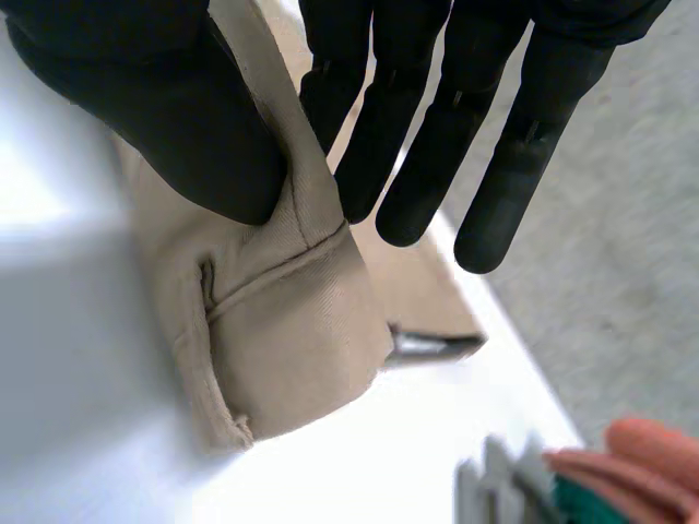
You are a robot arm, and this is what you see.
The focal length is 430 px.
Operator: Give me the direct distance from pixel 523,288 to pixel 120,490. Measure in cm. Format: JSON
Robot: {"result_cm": 55.0}
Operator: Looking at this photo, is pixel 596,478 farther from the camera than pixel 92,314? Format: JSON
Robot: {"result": true}
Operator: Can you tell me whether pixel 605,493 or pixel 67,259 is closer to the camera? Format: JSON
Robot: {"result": "pixel 67,259"}
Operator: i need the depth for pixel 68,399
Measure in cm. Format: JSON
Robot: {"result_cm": 13.6}
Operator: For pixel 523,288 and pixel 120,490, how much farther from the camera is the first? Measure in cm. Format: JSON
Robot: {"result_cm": 45.1}
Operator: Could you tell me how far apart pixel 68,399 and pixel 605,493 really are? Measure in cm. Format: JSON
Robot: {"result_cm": 26.6}
